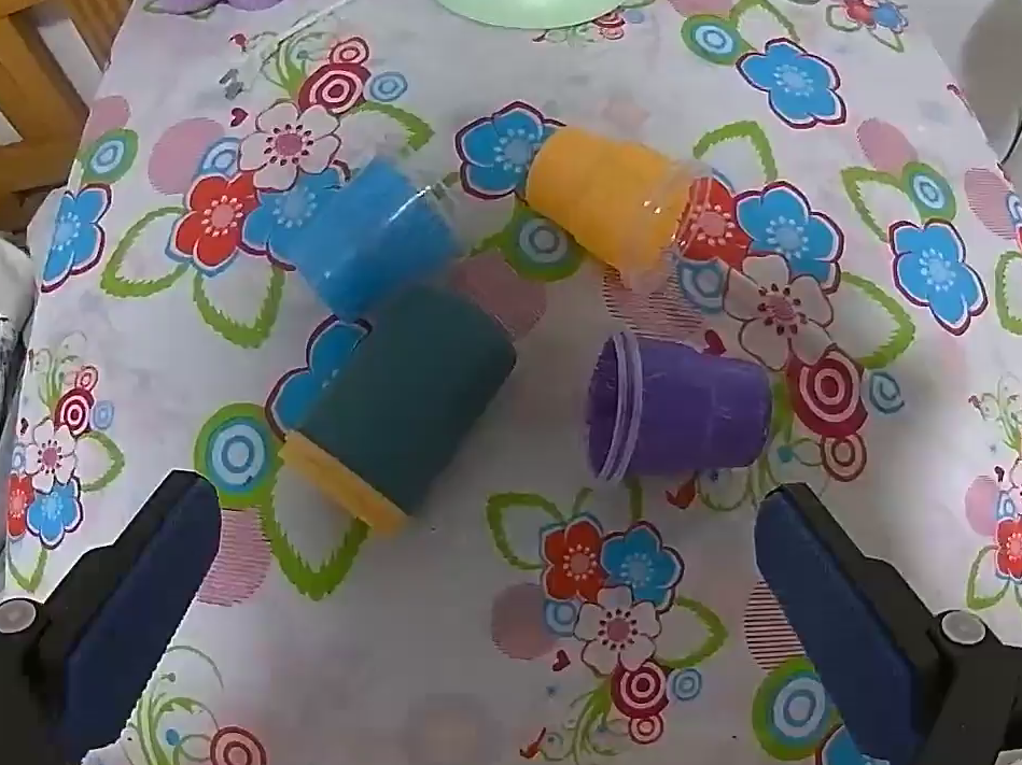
Which would survive longer if the image were gradually cropped from the right: the blue cup at (x=365, y=235) or the orange cup at (x=607, y=197)?
A) the orange cup
B) the blue cup
Answer:
B) the blue cup
If objects in the photo were listed from top to bottom, which of the purple cup at (x=677, y=412) or the blue cup at (x=365, y=235) would come later?
A) the blue cup
B) the purple cup
Answer:
B) the purple cup
If the wrist camera rolled 180 degrees about its lens axis, on which side of the blue cup at (x=365, y=235) would the orange cup at (x=607, y=197) appear, left or right?
A) left
B) right
Answer:
A) left
